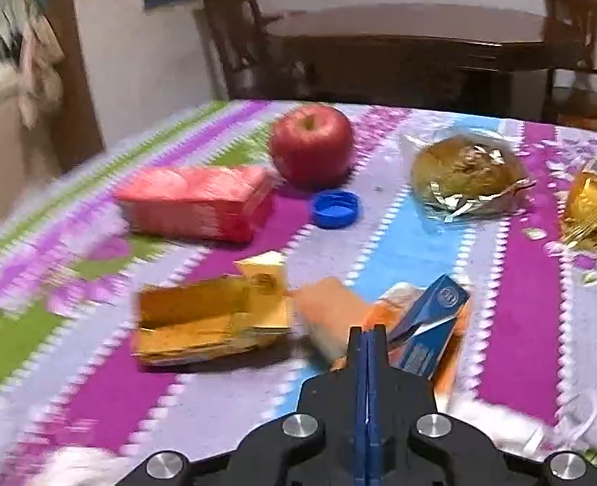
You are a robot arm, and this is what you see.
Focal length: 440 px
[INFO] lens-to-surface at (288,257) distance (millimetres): 308
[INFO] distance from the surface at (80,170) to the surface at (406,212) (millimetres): 432
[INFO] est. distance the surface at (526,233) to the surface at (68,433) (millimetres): 330
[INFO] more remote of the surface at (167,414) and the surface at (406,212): surface at (406,212)
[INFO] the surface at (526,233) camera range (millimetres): 291
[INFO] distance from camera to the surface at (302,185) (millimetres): 382
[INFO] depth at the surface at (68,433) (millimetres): 198
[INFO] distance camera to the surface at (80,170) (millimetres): 528
